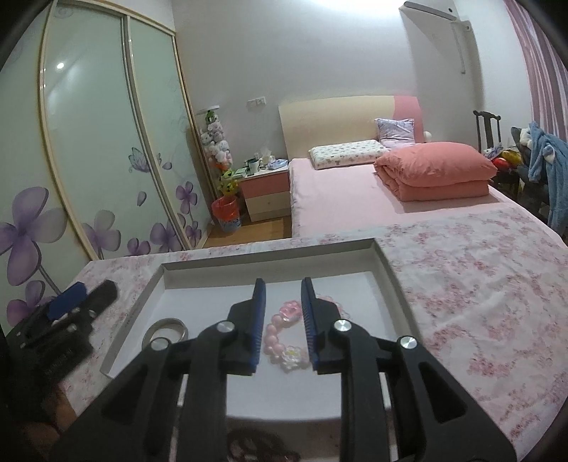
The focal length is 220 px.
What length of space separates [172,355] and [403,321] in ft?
0.657

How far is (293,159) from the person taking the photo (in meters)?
2.069

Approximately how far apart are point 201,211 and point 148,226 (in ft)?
2.581

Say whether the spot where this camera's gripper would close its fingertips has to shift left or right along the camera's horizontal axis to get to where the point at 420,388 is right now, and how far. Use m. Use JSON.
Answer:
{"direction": "right", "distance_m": 0.041}

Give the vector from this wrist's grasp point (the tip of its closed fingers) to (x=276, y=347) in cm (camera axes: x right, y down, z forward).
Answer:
(-0.8, 7.8, 6.7)

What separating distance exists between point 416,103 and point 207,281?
2503 millimetres

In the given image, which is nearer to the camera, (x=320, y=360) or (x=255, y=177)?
(x=320, y=360)

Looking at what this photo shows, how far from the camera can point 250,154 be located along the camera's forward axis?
7.026ft

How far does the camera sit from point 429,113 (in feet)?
5.775

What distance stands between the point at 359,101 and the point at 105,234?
7.578ft

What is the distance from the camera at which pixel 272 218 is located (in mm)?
2118

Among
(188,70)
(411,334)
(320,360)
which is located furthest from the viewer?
(188,70)

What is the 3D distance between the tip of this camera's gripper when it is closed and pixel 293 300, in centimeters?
11.8

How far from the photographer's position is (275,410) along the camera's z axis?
14.3 cm

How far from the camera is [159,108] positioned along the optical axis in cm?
137.9

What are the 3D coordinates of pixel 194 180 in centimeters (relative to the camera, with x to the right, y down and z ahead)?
(-86.1, -50.2, 196.4)

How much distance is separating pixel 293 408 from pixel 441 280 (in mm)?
228

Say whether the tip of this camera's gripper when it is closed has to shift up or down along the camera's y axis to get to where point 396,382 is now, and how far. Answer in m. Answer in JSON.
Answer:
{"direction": "down", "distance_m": 0.016}

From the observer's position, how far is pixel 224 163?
2008 millimetres

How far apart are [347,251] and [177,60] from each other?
249.7 cm

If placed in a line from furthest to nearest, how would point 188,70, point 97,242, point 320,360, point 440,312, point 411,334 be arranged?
point 188,70 → point 97,242 → point 440,312 → point 411,334 → point 320,360

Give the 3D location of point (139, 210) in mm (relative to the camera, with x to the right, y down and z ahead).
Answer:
(-932, -139, 1194)

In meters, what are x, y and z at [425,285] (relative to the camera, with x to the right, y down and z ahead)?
(0.176, 0.066, 0.223)

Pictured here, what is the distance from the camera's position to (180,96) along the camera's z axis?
170.3 cm

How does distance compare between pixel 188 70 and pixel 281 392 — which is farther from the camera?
pixel 188 70

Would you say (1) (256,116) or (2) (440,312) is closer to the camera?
(2) (440,312)

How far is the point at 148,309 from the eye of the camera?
263mm
